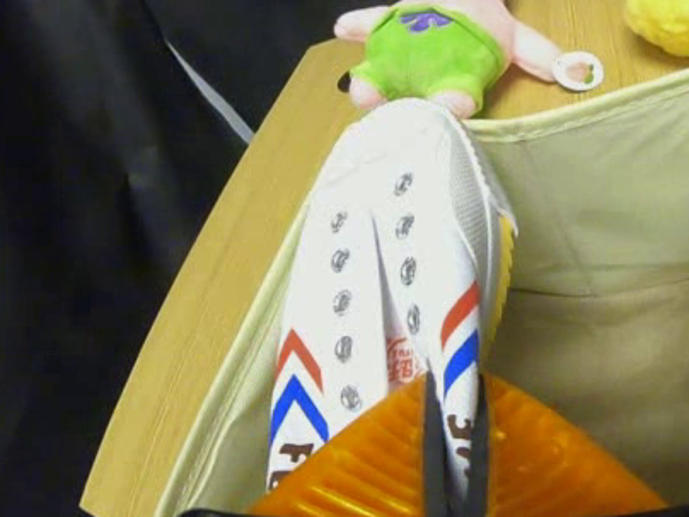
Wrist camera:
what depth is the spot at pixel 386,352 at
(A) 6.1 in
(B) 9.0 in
A
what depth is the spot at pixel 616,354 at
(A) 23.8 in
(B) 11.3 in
B
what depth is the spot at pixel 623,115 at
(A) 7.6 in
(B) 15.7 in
A
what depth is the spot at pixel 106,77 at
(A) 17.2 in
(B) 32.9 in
B
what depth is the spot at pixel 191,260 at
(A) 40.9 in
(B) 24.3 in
B
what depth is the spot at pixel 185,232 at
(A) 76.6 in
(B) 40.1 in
B
